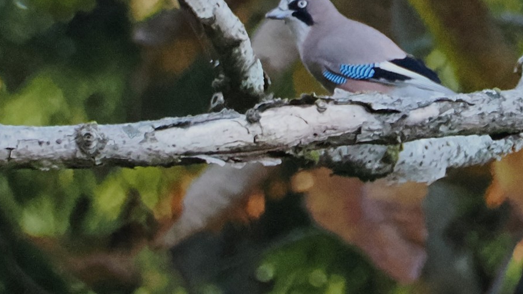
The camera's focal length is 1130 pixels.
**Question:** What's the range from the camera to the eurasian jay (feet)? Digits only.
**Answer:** 4.0

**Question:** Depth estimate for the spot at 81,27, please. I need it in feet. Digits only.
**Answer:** 4.3

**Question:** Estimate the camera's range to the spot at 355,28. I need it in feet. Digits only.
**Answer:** 4.1

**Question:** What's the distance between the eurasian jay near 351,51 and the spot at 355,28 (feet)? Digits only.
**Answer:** 0.1

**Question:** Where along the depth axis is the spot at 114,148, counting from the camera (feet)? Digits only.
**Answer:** 2.8

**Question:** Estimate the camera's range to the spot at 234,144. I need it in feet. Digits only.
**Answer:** 2.9

